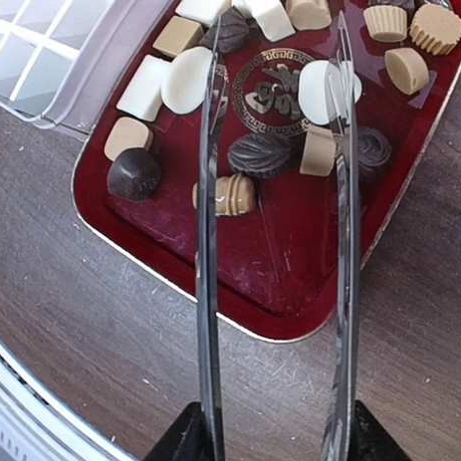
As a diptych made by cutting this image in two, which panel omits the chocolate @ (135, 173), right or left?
Right.
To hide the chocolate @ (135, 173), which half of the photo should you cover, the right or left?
Left.
